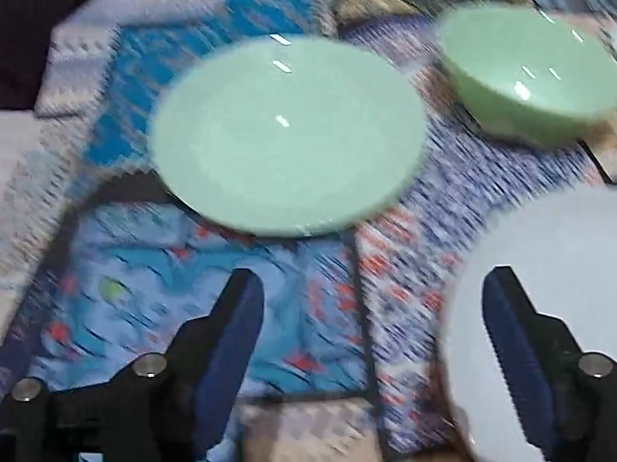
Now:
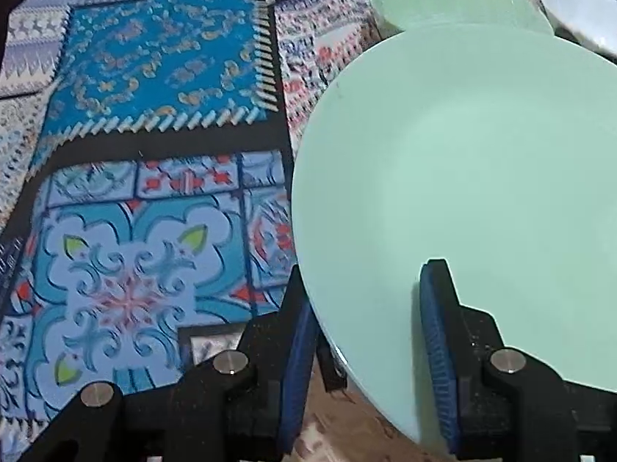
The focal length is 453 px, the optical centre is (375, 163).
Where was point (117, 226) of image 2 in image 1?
[163, 274]
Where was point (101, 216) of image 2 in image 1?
[145, 262]
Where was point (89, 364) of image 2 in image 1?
hidden
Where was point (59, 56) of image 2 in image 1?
[106, 78]
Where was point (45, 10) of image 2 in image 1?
[91, 27]
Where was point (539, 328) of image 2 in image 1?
out of view
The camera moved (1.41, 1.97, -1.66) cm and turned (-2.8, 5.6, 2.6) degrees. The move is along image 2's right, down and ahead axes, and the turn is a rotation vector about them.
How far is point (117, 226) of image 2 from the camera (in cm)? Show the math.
Match in image 1: (163, 274)
Lens distortion: too large to triangulate
Depth by eye ≈ 22.9 cm
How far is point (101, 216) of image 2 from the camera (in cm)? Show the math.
Match in image 1: (145, 262)
Lens distortion: too large to triangulate
Depth by eye ≈ 23.1 cm
